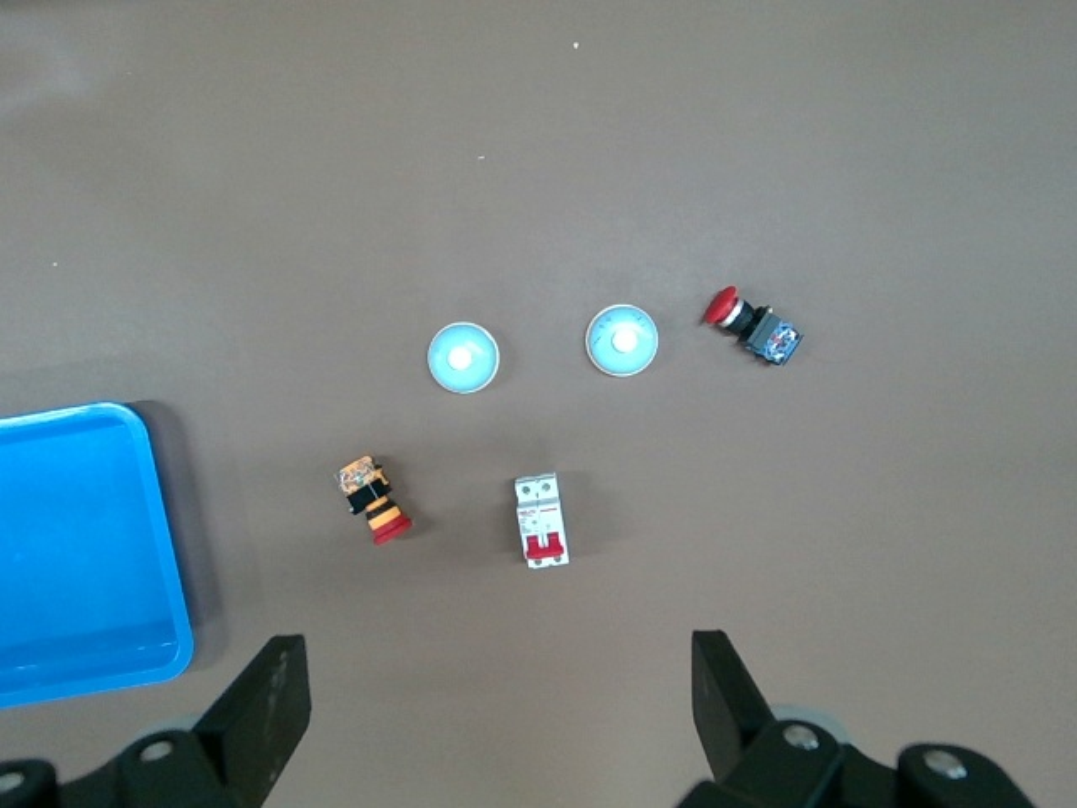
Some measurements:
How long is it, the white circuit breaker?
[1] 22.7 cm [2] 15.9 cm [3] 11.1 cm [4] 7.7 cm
[4]
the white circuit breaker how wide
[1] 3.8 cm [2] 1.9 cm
[1]
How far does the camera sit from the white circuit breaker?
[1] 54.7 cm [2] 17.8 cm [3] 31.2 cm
[1]
